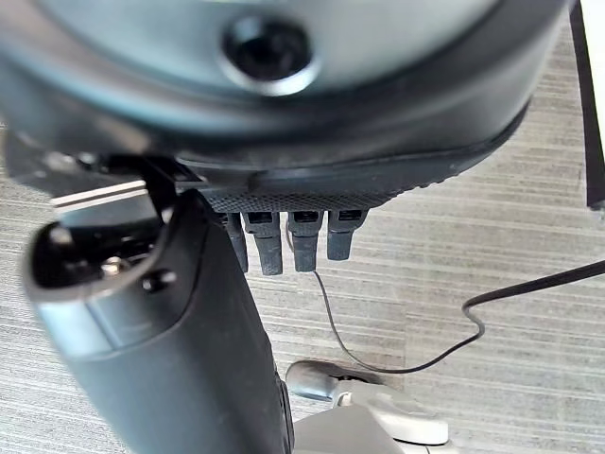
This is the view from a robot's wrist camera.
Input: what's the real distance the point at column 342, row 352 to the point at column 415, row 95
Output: 0.675 m
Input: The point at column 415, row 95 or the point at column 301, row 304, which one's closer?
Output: the point at column 415, row 95
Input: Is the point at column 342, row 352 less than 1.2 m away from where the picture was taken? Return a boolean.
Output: true
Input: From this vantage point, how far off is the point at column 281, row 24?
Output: 0.042 m
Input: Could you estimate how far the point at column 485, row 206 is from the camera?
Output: 0.660 m
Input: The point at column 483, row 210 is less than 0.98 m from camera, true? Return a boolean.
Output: true
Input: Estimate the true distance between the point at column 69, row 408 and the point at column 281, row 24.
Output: 0.989 m
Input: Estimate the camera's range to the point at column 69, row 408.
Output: 0.703 m
